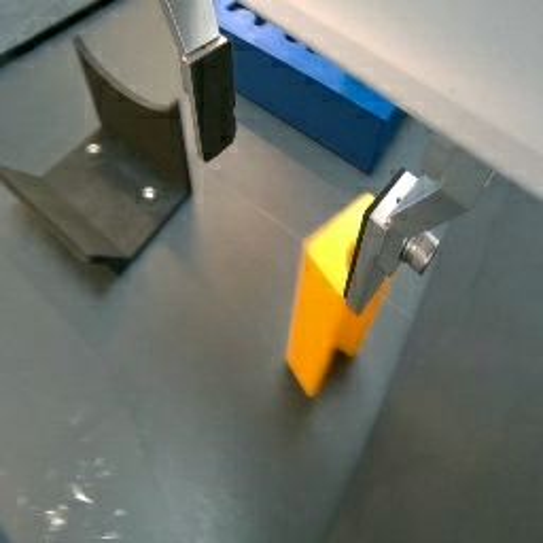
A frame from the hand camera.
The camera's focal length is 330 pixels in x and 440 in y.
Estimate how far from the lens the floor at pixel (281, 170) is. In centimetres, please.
32.7 centimetres
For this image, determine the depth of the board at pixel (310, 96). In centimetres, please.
32.3 centimetres
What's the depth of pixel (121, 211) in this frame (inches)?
11.4 inches
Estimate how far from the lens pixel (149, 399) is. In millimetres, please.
225 millimetres
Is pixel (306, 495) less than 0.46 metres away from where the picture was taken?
yes
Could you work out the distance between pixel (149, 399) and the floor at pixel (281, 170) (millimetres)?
198 millimetres
